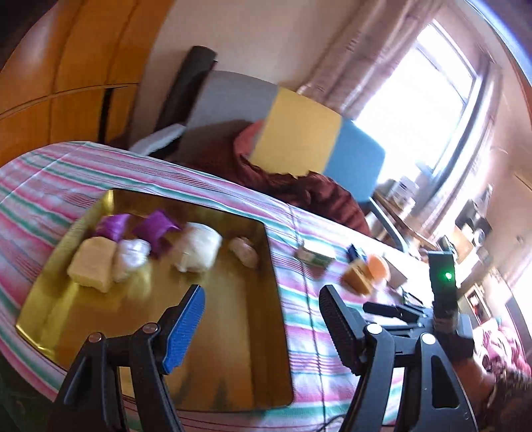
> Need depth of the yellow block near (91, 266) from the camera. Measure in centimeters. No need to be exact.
around 17 cm
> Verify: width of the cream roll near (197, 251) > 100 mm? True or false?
false
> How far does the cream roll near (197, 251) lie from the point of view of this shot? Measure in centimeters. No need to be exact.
around 24 cm
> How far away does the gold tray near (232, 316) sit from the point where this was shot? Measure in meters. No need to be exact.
around 0.24 m
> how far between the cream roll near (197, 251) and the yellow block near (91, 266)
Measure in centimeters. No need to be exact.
around 14 cm
